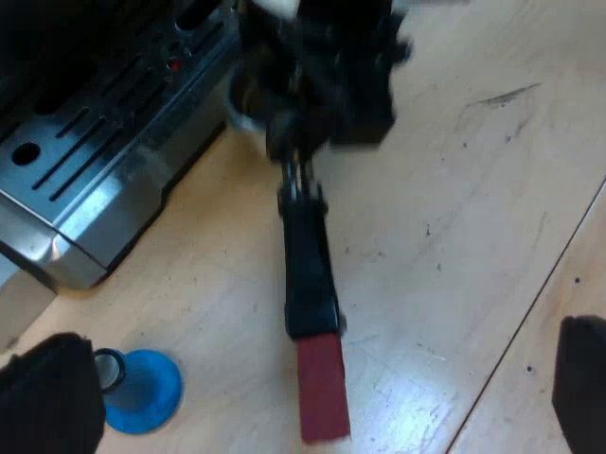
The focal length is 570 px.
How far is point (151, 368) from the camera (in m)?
0.34
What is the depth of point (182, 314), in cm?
38.1
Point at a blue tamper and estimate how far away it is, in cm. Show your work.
Position in the image: (142, 385)
Edges: (134, 351), (149, 430)
Apparent size = √((149 − 134)² + (430 − 351)²) = 80 px
Physical size ≈ 4.8 cm
Distance = focal length × physical size ÷ apparent size = 570 × 4.8 ÷ 80 = 34.2 cm
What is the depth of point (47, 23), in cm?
41.1
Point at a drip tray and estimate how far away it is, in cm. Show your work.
Position in the image: (104, 130)
Edges: (29, 67), (178, 176)
Apparent size = √((178 − 29)² + (176 − 67)²) = 185 px
Physical size ≈ 12.7 cm
Distance = focal length × physical size ÷ apparent size = 570 × 12.7 ÷ 185 = 39.1 cm
